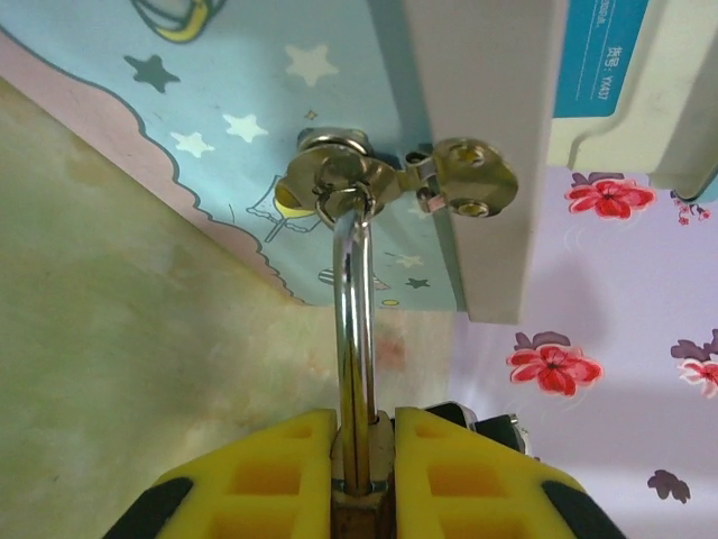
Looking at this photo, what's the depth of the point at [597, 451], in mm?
557
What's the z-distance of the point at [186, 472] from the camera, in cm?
6.7
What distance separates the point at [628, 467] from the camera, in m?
0.542
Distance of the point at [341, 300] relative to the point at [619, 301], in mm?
660
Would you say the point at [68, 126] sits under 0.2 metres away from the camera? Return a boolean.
True
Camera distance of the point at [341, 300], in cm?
7.0
